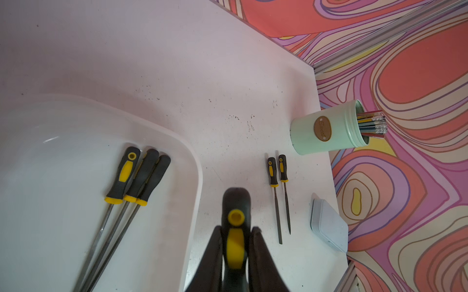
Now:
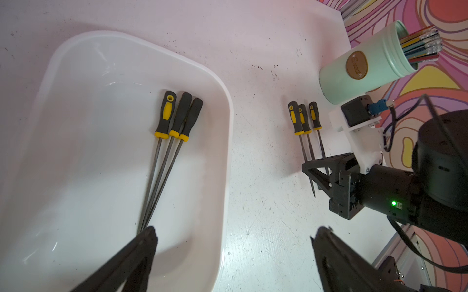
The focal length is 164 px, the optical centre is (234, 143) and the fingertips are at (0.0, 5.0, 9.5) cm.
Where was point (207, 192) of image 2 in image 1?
[161, 266]
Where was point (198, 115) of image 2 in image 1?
[163, 176]
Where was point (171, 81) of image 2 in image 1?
[135, 137]
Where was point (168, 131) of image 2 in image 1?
[122, 195]
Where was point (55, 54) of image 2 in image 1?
out of view
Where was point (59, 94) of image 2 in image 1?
out of view
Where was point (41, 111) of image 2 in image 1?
out of view
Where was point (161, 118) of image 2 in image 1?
[116, 180]
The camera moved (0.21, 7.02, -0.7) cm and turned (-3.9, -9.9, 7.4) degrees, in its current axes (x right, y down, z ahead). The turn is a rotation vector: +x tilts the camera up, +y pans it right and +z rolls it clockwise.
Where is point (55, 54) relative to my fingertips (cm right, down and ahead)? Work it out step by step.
Match in image 1: out of view, so can't triangulate
Depth by eye ~ 13.0 cm
Right of the camera ~ -14.3 cm
Down from the camera ~ -6.7 cm
From the fingertips = (right, down, depth) - fingertips = (-14.3, -6.7, 13.0) - (0.0, 5.0, 9.5) = (-14.3, -11.7, 3.5) cm
Would closing now pinch that exact spot? no
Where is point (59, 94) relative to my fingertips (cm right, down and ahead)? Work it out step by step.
Match in image 1: out of view, so can't triangulate
Depth by eye ~ 13.8 cm
Right of the camera ~ -14.9 cm
Down from the camera ~ -3.9 cm
From the fingertips = (right, down, depth) - fingertips = (-14.9, -3.9, 13.8) - (0.0, 5.0, 9.5) = (-14.9, -8.9, 4.3) cm
Would closing now pinch that exact spot? no
